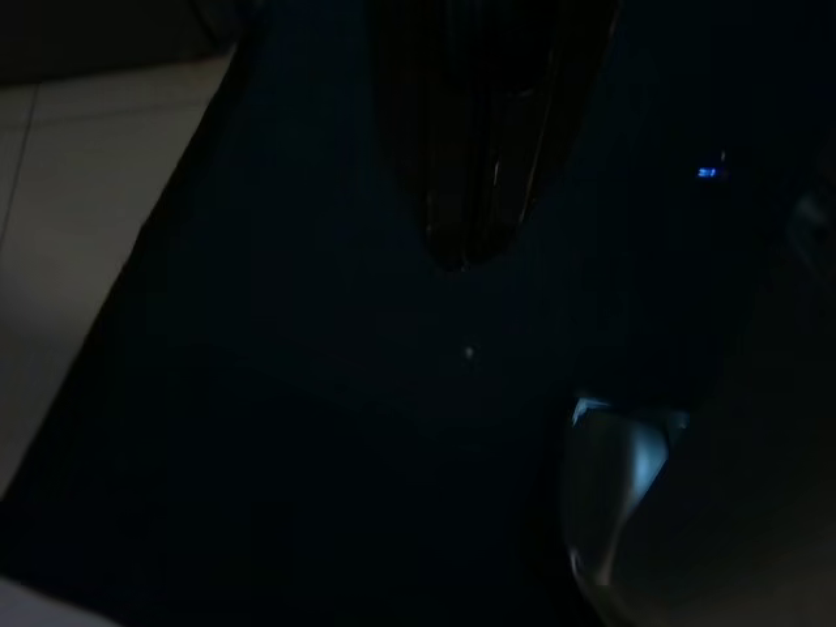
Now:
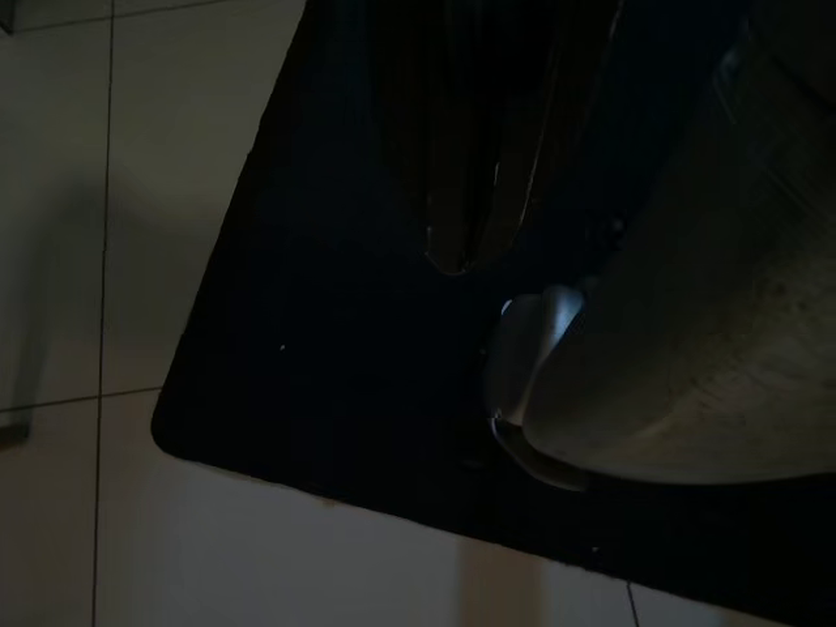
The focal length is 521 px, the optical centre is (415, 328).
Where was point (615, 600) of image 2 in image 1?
out of view
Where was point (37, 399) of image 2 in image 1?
out of view
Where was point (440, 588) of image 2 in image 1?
out of view
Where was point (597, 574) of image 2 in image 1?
out of view
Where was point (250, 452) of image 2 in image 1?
[99, 573]
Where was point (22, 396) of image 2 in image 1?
out of view
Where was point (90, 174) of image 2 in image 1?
out of view
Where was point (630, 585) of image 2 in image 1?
out of view
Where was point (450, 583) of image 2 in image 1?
out of view
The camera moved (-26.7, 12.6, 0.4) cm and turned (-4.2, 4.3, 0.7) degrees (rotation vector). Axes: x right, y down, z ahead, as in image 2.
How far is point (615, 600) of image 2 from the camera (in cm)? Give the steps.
Match in image 1: out of view, so can't triangulate
Estimated depth ~ 66.5 cm
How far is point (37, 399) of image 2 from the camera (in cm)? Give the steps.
Match in image 1: out of view, so can't triangulate
Estimated depth ~ 76.6 cm
